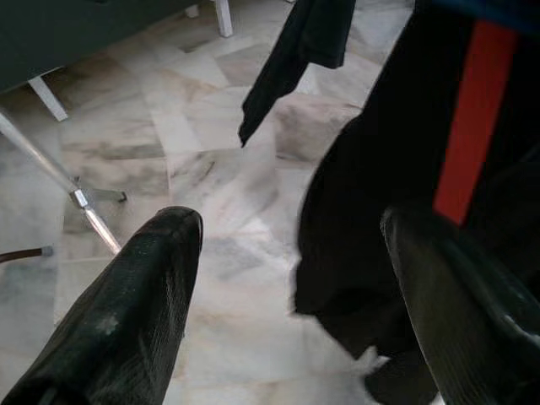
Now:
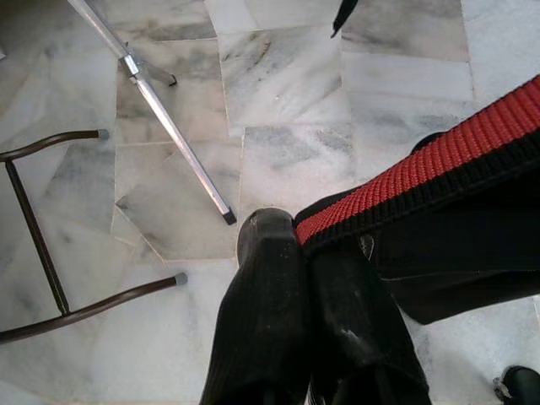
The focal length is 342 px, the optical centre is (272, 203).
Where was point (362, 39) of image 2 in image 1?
[293, 157]
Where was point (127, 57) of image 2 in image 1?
[77, 192]
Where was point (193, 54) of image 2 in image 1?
[143, 172]
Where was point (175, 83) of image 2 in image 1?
[124, 199]
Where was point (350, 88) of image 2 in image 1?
[286, 200]
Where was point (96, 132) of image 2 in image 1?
[39, 250]
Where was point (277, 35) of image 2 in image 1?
[220, 155]
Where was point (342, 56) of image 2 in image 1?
[278, 172]
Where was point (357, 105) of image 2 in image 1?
[293, 215]
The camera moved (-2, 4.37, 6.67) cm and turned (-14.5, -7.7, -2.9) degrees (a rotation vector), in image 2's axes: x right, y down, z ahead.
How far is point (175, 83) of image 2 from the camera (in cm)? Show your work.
In image 1: (124, 199)
Lens distortion: small
With the camera's turn undone = (124, 199) rotated by (14.5, 7.7, 2.9) degrees = (174, 106)
Shift in y = 106 - 83 = 23 px
Pixels from centre = 106 - 203 = -97 px
Depth = (focal length · move down - pixels from centre · move ahead) / shift = (342 · 4.37 - (-97) · 6.67) / 23 = (1494.54 - (-646.99)) / 23 = 2141.53 / 23 = 93.1 cm
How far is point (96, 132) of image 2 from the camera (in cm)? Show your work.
In image 1: (39, 250)
Lens distortion: small
With the camera's turn undone = (39, 250) rotated by (14.5, 7.7, 2.9) degrees = (101, 153)
Shift in y = 153 - 132 = 21 px
Pixels from centre = 153 - 203 = -50 px
Depth = (focal length · move down - pixels from centre · move ahead) / shift = (342 · 4.37 - (-50) · 6.67) / 21 = (1494.54 - (-333.5)) / 21 = 1828.04 / 21 = 87.0 cm
